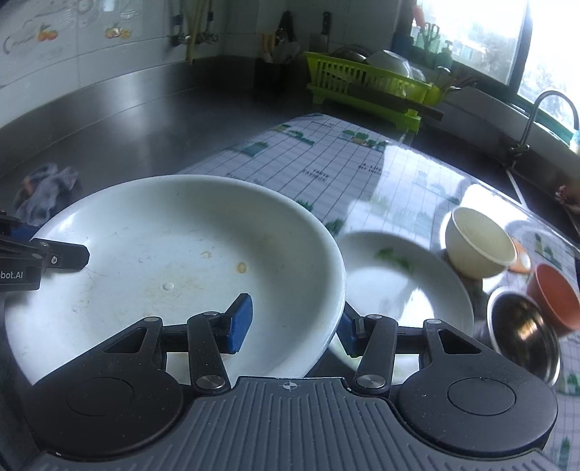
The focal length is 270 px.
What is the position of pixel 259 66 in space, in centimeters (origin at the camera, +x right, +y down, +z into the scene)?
(-12.4, -67.1, 88.8)

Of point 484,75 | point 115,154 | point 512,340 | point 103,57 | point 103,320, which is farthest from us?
point 484,75

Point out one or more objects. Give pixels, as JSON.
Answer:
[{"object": "steel bowl", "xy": [522, 337]}, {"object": "cream bowl", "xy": [479, 246]}, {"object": "orange bowl", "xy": [555, 294]}]

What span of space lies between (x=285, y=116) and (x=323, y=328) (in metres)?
0.69

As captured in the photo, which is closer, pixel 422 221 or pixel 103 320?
pixel 103 320

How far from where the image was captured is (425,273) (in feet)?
0.91

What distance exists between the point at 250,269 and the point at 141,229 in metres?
0.09

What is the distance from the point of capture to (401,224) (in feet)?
1.19

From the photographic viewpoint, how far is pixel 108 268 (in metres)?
0.16

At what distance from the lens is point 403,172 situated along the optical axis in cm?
45.6

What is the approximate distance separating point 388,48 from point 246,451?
121.2cm

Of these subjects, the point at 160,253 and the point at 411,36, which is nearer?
the point at 160,253

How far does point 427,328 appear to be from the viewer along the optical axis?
3.20 inches

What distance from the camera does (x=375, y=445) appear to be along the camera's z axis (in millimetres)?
38

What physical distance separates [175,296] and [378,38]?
1.17 metres

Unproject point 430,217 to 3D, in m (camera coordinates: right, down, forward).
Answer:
(0.216, -0.036, 0.385)

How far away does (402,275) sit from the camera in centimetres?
28.3

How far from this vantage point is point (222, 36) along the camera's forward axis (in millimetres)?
856
